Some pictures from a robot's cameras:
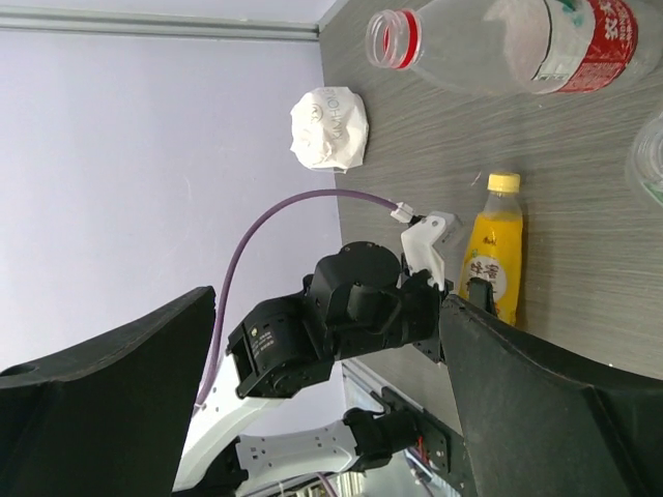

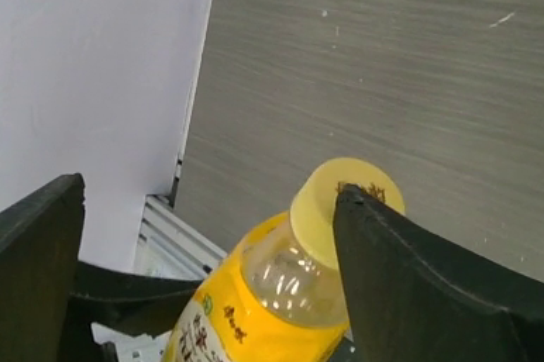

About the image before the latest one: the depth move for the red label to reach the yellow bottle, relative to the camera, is farther
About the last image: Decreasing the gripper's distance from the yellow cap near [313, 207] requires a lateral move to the right.
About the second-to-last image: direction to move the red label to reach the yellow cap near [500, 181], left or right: left
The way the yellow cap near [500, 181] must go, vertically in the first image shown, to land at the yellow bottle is down.
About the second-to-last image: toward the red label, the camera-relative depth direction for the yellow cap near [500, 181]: closer
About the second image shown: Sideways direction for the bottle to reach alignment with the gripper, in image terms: left.
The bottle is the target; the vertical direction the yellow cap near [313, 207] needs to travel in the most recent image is down.
